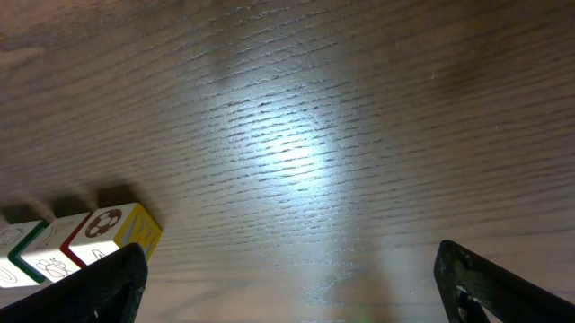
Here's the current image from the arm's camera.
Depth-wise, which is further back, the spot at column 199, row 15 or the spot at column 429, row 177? the spot at column 429, row 177
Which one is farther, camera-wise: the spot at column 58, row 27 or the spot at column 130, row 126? the spot at column 130, row 126
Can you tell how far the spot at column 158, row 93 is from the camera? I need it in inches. 5.2 in
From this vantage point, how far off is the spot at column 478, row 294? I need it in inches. 2.8 in
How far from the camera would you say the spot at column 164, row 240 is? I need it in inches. 7.7 in
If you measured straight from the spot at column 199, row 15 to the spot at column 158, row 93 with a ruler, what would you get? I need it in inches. 1.6 in
